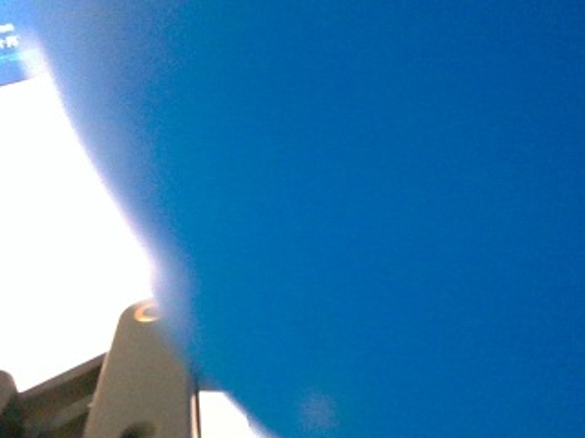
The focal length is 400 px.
The range from the camera to the spot at pixel (121, 250) is 198 mm.
Of the spot at pixel (21, 52) and the spot at pixel (8, 174), the one with the larger depth is the spot at pixel (21, 52).
Between the spot at pixel (61, 331) and the spot at pixel (74, 239), the lens is nearest to the spot at pixel (61, 331).
